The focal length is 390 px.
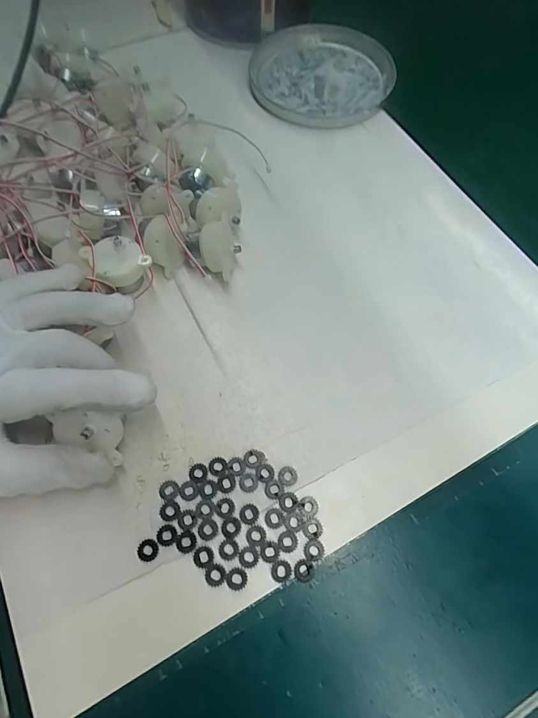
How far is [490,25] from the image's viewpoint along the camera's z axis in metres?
0.350

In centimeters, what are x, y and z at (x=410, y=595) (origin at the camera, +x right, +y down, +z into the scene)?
(7.2, 11.9, 19.9)

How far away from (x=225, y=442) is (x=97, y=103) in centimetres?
27.8

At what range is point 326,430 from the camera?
0.234 m

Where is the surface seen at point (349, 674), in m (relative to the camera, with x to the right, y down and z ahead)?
(0.038, 0.148, 0.185)

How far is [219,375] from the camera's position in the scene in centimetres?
24.4

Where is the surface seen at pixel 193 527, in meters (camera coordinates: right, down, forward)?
(-0.040, 0.088, 0.207)

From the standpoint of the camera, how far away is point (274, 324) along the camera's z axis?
25.7 centimetres

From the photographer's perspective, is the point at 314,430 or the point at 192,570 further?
the point at 314,430

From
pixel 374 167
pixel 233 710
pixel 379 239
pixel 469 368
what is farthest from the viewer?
pixel 374 167

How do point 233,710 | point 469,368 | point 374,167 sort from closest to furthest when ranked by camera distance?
point 233,710
point 469,368
point 374,167

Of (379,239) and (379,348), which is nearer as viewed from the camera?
(379,348)

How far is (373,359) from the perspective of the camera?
0.837 ft

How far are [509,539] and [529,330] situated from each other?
13.5cm

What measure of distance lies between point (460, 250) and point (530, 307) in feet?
0.201

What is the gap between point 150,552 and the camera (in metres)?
0.202

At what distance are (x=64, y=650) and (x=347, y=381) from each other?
0.655ft

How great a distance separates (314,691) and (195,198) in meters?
0.287

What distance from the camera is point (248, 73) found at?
14.42 inches

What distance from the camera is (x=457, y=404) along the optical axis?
24.1 centimetres

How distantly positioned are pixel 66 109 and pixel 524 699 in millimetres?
425

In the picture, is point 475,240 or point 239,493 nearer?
point 239,493

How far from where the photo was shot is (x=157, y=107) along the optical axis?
0.309 m
